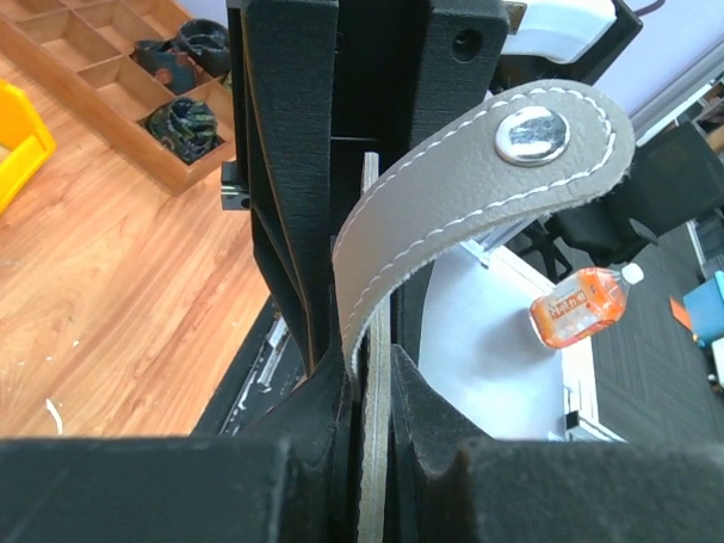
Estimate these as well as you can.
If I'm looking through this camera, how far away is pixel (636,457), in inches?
Somewhere near 1.3 inches.
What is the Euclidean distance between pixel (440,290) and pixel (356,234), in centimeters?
Estimated: 78.1 centimeters.
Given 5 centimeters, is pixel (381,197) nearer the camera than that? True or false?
False.
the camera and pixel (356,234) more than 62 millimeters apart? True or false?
True.
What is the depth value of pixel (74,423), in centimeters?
45.4 centimeters or so.
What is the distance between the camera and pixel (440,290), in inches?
Looks like 33.5 inches.
